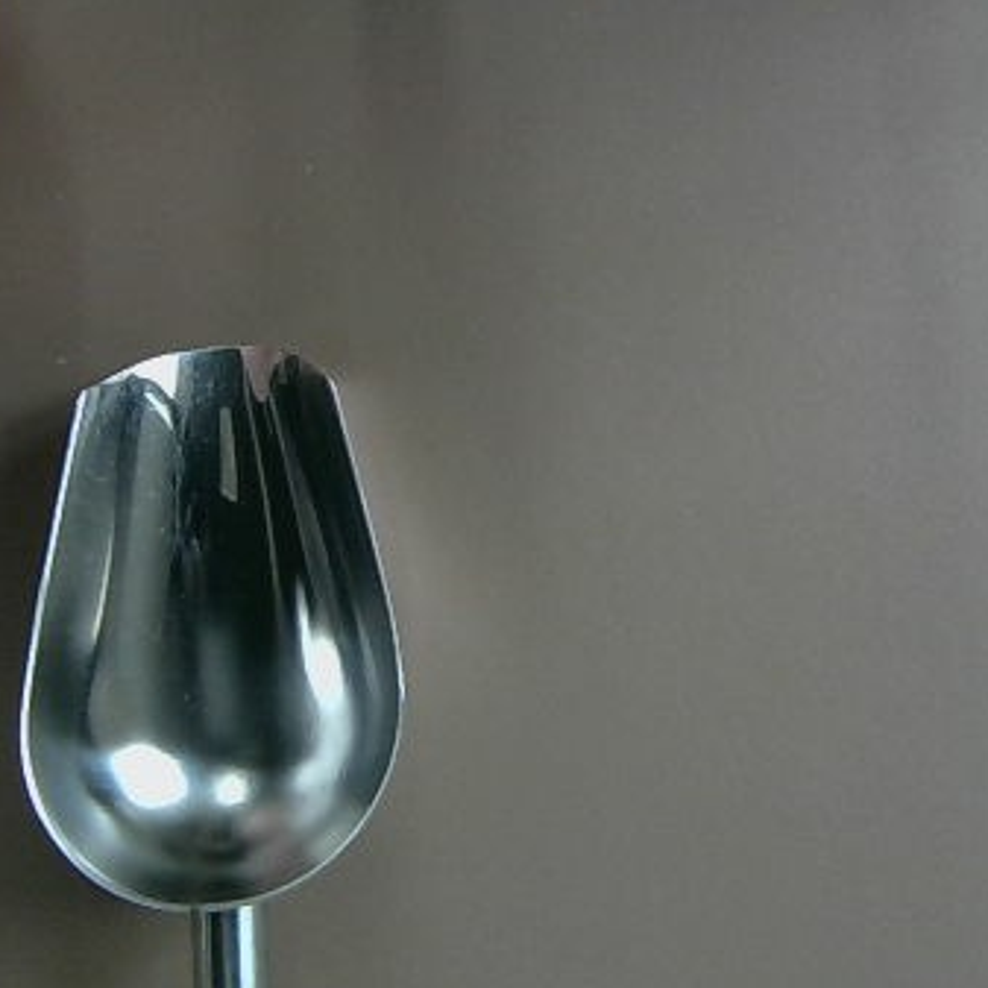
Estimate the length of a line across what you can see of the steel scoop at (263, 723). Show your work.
True size ≈ 9.8 cm
Endpoints: (24, 691), (396, 742)
Size in pixels = √((396 - 24)² + (742 - 691)²) = 375 px
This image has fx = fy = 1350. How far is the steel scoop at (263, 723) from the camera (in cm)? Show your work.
Distance = focal length × true size / size in pixels = 1350 × 9.8 / 375 = 35.3 cm
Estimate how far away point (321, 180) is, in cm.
39.5
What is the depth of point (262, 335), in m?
0.39
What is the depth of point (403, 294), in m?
0.39
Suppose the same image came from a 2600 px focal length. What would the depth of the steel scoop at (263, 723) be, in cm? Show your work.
Distance = focal length × true size / size in pixels = 2600 × 9.8 / 375 = 67.9 cm
